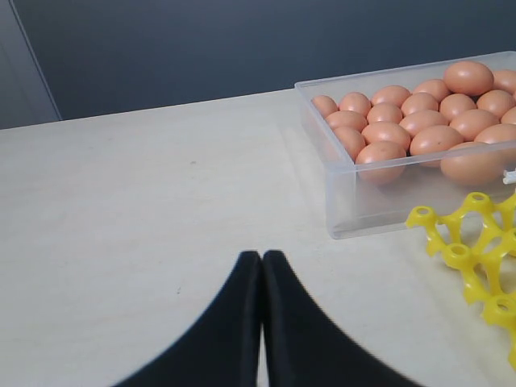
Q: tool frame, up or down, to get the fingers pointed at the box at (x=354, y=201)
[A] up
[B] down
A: [B]
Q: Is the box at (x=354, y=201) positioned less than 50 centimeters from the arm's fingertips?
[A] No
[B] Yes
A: [B]
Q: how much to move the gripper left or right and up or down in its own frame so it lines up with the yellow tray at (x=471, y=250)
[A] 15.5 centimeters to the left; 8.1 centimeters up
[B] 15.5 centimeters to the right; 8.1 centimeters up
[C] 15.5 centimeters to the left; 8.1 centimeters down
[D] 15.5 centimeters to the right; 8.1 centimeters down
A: [D]
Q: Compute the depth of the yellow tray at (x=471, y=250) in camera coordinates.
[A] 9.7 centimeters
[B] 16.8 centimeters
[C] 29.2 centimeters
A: [C]
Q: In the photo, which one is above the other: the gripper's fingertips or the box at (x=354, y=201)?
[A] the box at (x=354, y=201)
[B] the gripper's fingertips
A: [A]
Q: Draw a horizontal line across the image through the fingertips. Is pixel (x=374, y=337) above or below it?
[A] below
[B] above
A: [A]
